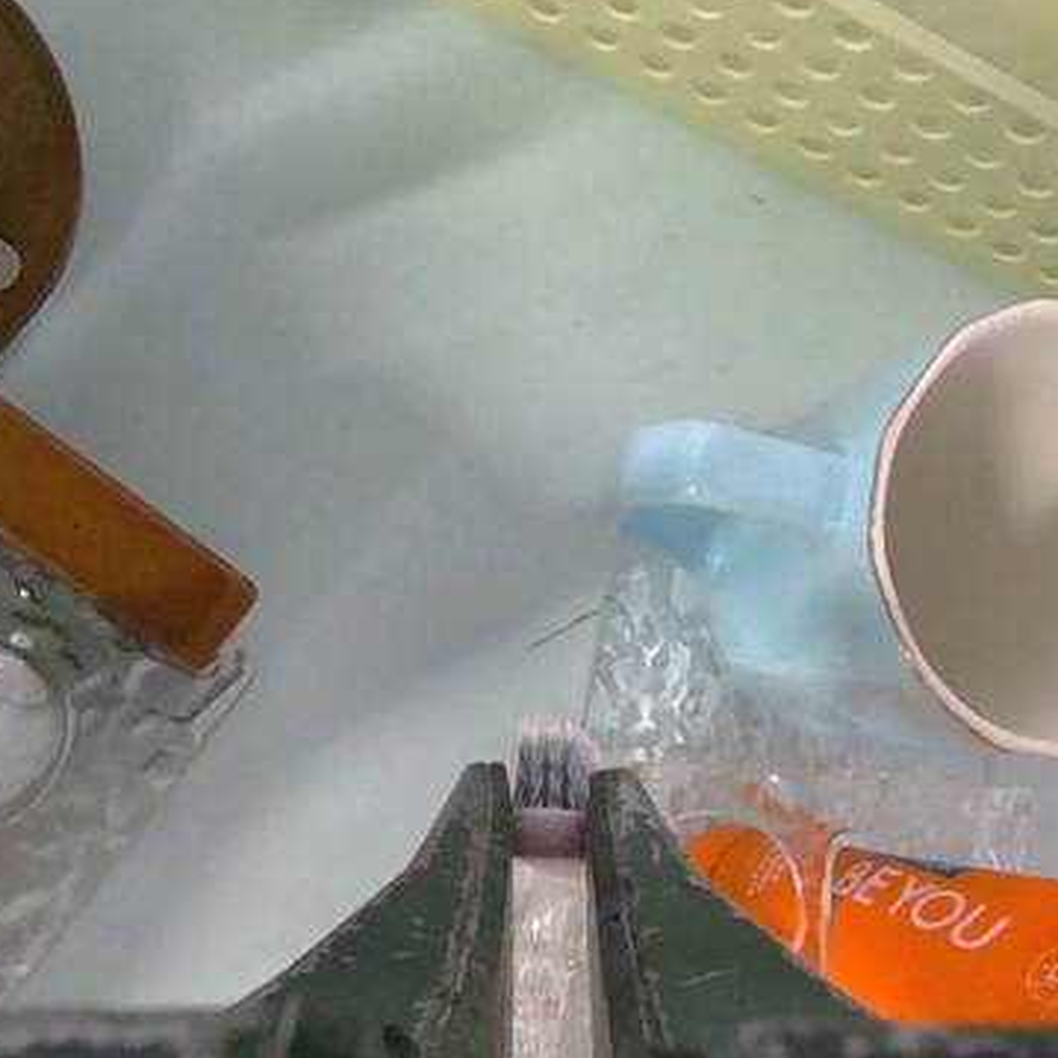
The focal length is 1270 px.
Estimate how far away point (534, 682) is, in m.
0.31
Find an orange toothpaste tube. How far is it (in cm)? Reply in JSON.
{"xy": [947, 944], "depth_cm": 22.3}
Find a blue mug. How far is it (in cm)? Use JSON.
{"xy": [974, 552], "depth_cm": 28.4}
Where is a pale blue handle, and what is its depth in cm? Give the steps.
Pixel: (714, 473)
Endpoints: (620, 492), (844, 492)
Apparent size = 844 - 620 = 224 px
Actual size ≈ 3.9 cm
Depth = focal length · actual size / apparent size = 1270 · 3.9 / 224 = 22.1 cm
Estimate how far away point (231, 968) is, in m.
0.29
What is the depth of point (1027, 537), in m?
0.27
